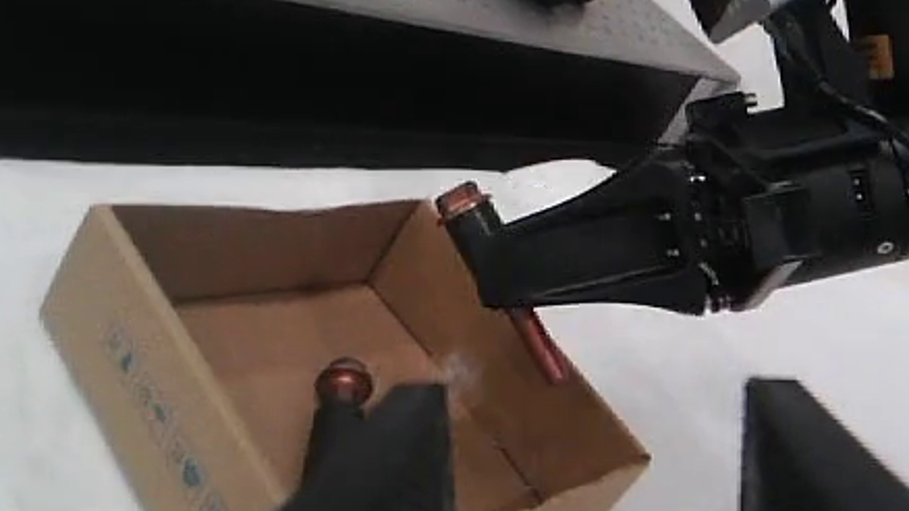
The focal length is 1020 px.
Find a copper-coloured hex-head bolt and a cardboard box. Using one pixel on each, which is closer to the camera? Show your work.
Copper-coloured hex-head bolt: pixel (345, 381), depth ≈ 36.6 cm
Cardboard box: pixel (227, 401), depth ≈ 28.5 cm
Depths: 28.5 < 36.6
Answer: cardboard box
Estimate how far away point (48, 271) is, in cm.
35.5
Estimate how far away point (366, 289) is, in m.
0.445
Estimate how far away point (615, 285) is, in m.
0.296
